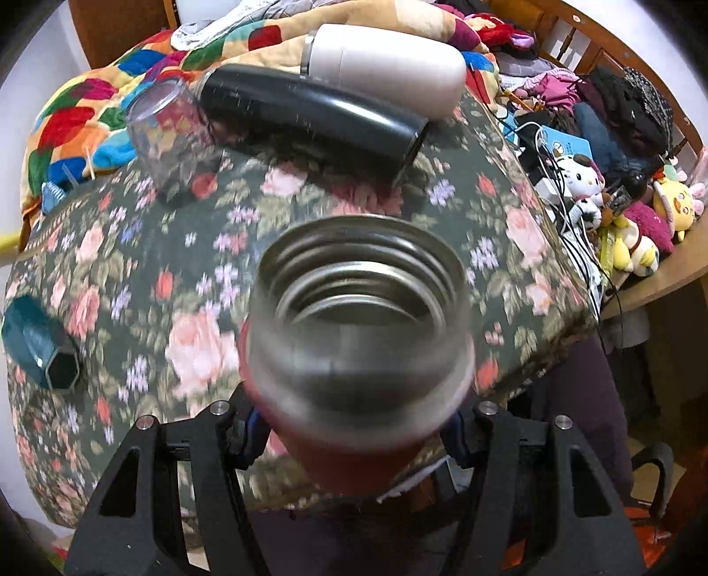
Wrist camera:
What's the 3D distance the spot at (385, 397) to the desk @ (132, 284)? Measure in m.
Answer:
0.210 m.
What's the 3D distance the spot at (329, 131) to the spot at (305, 215)? Measure in m.
Answer:
0.062 m.
What's the 3D distance the spot at (350, 273) to the spot at (564, 381)? Measure in m.
Answer:
0.431 m.
What's the 3D distance the spot at (172, 473) to the spot at (144, 304)? Measure in m.
Answer:
0.151 m.
Give the depth of the desk @ (132, 284) relative to the camera. Measure in m.
Answer:
0.163 m.
Checking: how far is the spot at (305, 215) from my camera right now? Measure in m.
Answer:
0.189 m.
nearer the camera? the spot at (172, 473) or the spot at (144, 304)
Answer:
The spot at (172, 473).
What distance separates the spot at (329, 131) from the camera? Measure in m.
Answer:
0.157 m.
